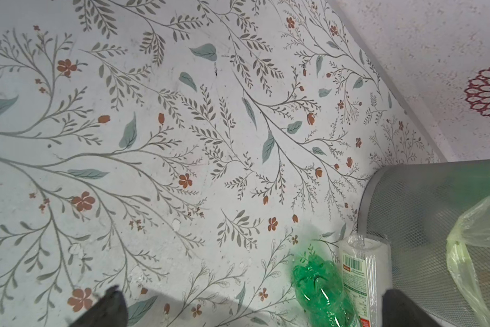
**So is the green bottle near (316, 279) left of the fingers, or right of them?**
right

**Depth estimate for the green bottle near (316, 279), please. Report lengths in centimetres. No need to be exact.**
roughly 32 centimeters

